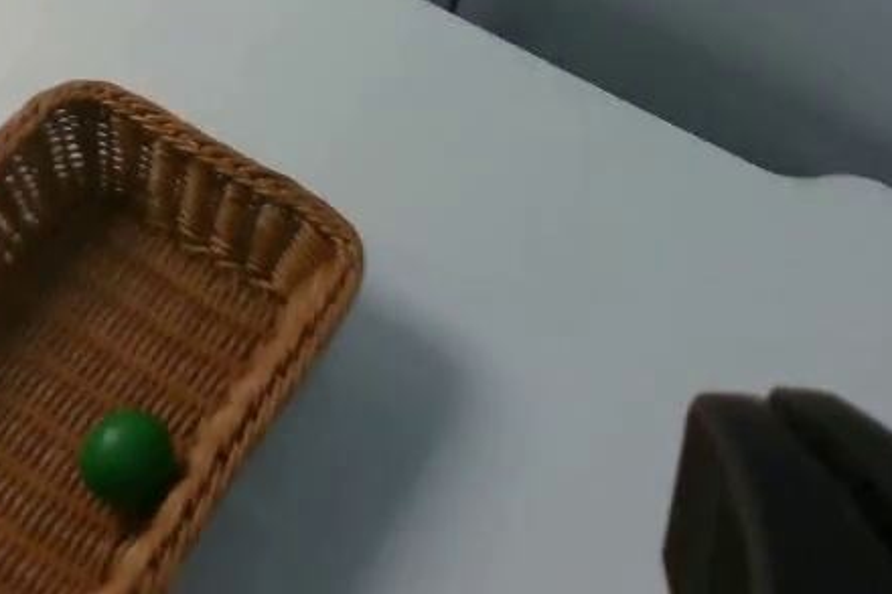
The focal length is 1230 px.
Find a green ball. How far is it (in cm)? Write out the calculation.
Position in the image: (128, 463)
Edge pixels: (101, 499), (159, 420)
Size in pixels = sqrt((159 - 101)^2 + (499 - 420)^2) = 98 px
True size ≈ 4.1 cm
Depth = focal length * true size / size in pixels = 1230 * 4.1 / 98 = 51.5 cm
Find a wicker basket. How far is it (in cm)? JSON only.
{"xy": [106, 262], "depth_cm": 63.9}
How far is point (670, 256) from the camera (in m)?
0.679
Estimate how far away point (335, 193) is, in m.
0.681
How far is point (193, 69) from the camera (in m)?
0.717
